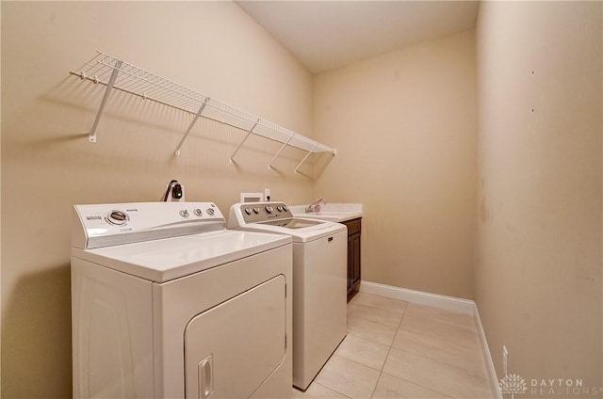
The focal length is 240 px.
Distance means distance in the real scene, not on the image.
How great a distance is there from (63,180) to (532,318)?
199 centimetres

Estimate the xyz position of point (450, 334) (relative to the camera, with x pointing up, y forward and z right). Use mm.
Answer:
(-1108, 1945, 1224)

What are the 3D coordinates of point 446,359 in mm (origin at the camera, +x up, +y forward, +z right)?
(-1113, 1645, 1002)

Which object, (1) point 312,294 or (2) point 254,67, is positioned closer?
(1) point 312,294

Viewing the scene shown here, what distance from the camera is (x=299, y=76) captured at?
2896mm

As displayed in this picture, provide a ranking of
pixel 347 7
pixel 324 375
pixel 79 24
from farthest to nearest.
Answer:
pixel 347 7, pixel 324 375, pixel 79 24

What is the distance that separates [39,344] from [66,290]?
0.22 metres

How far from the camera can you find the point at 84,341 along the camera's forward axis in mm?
930

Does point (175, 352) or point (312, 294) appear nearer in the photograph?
point (175, 352)

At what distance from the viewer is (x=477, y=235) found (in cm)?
215

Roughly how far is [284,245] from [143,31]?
1.46 m

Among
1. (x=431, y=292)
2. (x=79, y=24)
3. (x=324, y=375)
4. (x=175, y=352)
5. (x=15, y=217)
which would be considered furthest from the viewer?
(x=431, y=292)

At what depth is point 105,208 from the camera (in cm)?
104

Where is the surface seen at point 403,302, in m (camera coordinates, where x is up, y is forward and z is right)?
(-1.11, 2.55, 1.10)

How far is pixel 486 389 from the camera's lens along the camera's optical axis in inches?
54.8

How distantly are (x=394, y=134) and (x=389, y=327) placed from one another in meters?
1.96

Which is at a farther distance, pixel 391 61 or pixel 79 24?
pixel 391 61

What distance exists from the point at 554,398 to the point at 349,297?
6.55ft

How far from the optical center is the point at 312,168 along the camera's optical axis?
3197 millimetres

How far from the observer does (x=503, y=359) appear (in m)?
1.19

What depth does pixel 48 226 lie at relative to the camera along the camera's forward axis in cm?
103

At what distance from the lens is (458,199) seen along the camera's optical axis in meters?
2.34

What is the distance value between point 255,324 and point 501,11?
6.61 feet
